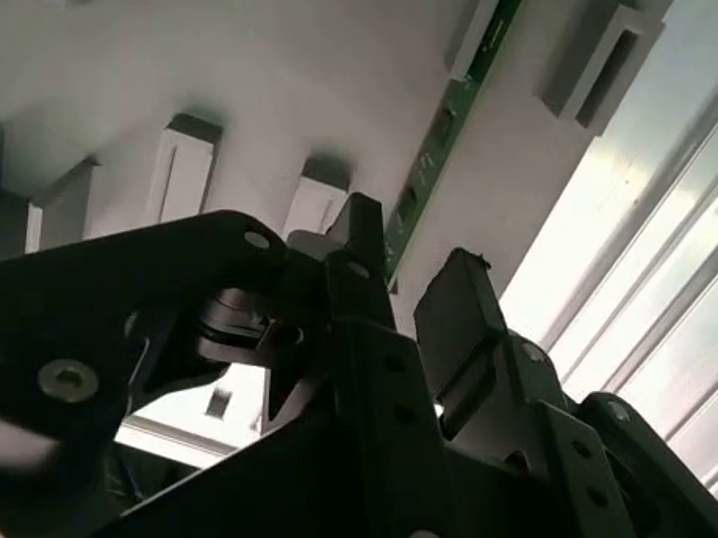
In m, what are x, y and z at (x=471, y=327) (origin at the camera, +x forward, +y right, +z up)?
(0.131, 0.024, -0.012)

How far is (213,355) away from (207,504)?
4.1 cm

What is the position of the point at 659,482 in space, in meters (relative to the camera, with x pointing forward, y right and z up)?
(0.104, 0.051, -0.037)

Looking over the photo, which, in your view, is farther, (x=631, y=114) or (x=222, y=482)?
(x=631, y=114)

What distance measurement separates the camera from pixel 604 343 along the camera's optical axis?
26.3 centimetres

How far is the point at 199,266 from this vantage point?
0.10 meters

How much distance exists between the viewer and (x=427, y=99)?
20.6 cm

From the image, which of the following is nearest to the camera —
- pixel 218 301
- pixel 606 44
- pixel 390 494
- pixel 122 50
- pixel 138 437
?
pixel 390 494

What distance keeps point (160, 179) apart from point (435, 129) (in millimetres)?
95

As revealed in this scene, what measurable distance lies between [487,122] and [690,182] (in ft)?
0.27

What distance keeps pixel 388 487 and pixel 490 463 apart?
2.9 centimetres

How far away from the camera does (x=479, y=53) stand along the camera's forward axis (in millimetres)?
182

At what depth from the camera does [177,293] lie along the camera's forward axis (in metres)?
0.09

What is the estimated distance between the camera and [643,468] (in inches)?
4.19

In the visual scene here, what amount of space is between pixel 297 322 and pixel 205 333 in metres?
0.02

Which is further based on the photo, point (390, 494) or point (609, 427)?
point (609, 427)

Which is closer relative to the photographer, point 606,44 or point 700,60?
point 606,44

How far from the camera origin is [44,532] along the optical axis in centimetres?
6.4

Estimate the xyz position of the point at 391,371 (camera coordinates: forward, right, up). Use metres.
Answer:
(0.089, 0.005, -0.015)

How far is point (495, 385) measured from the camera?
0.12 meters

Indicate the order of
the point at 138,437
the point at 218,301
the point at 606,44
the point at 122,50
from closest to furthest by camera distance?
the point at 218,301 → the point at 606,44 → the point at 122,50 → the point at 138,437

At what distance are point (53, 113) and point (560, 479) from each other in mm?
203

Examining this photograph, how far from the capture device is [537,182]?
220mm
